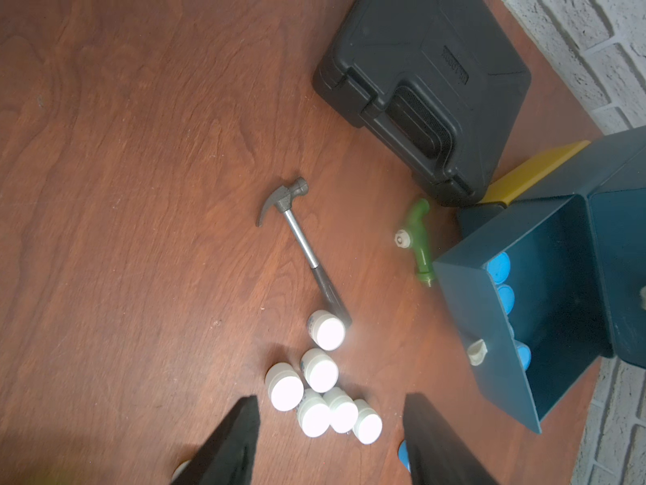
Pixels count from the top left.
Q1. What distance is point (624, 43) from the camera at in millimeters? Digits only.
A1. 414

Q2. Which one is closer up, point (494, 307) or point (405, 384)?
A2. point (494, 307)

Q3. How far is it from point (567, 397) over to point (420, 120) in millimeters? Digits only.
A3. 608

